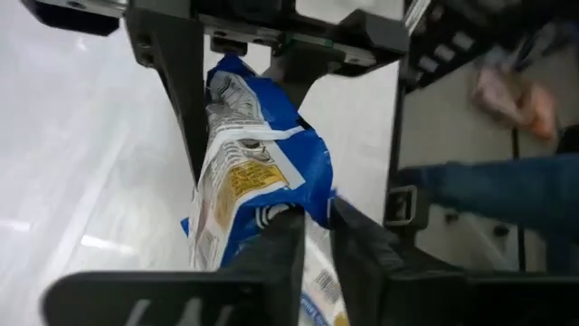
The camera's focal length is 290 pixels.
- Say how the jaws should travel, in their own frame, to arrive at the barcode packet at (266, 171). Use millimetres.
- 19 millimetres left, 18 millimetres up, 1 millimetre forward.
